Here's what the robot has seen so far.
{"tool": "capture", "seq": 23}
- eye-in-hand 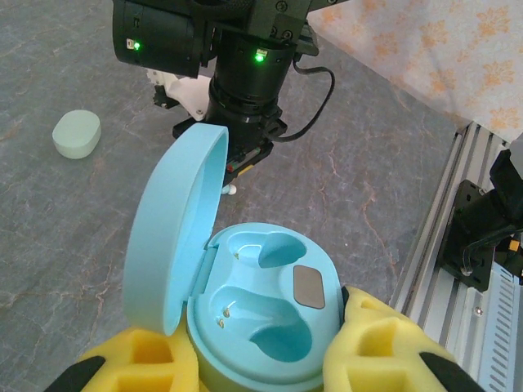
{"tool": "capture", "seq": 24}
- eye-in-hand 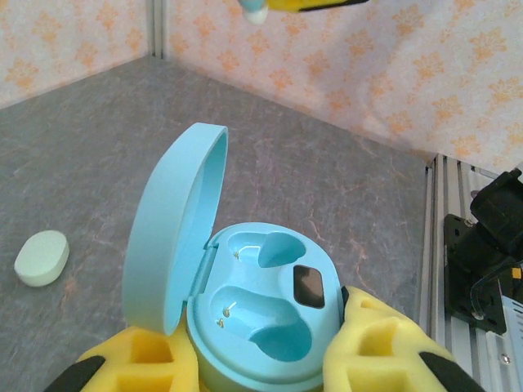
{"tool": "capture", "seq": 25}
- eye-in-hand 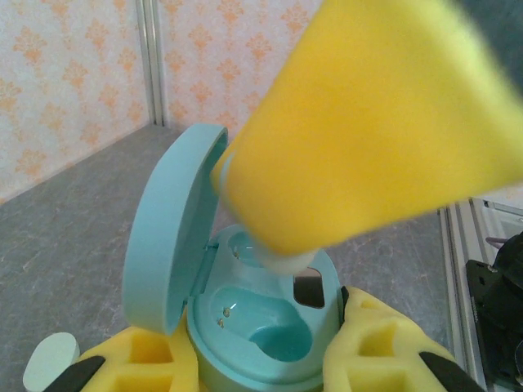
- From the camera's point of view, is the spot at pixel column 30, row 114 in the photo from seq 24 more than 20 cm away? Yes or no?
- Yes.
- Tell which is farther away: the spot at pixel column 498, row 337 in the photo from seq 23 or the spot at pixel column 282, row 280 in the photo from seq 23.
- The spot at pixel column 498, row 337 in the photo from seq 23.
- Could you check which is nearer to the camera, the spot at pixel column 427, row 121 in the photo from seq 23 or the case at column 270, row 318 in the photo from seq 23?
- The case at column 270, row 318 in the photo from seq 23.
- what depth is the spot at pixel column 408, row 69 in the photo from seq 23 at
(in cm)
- 68.8 cm.
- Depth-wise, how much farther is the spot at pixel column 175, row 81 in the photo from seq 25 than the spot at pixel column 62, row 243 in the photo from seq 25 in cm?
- 32.4 cm.
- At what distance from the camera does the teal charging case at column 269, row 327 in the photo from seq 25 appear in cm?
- 8.0 cm.
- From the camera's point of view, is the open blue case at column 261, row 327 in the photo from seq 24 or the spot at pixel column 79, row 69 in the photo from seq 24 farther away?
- The spot at pixel column 79, row 69 in the photo from seq 24.
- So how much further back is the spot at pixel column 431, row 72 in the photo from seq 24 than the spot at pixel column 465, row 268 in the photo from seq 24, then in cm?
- 18.5 cm.
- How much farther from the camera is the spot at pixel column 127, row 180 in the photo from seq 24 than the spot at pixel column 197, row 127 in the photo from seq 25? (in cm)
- 38.5 cm.
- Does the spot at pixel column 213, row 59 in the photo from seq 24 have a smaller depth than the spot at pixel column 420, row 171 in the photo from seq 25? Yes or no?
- No.
